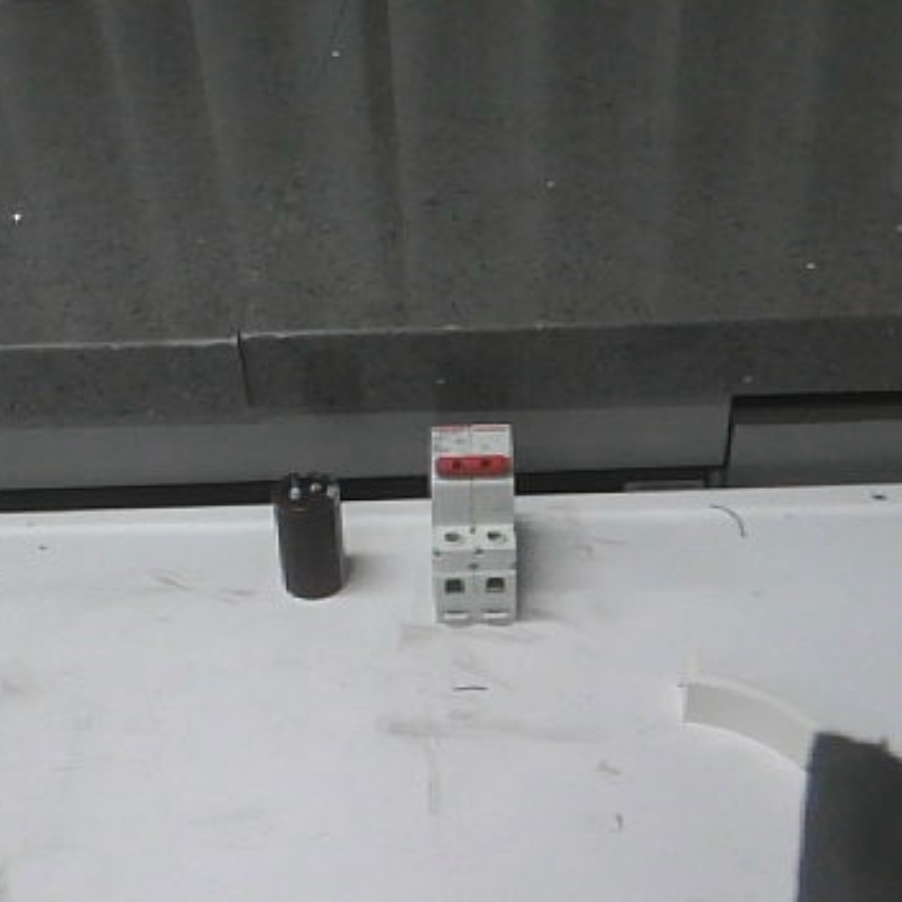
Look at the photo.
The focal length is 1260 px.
1. Longest side of the breaker — how long?
8.4 centimeters
2. The cylinder length?
5.7 centimeters
3. Determine the physical width of the breaker.
3.4 centimeters
4. The breaker is how far from the camera?
52.8 centimeters
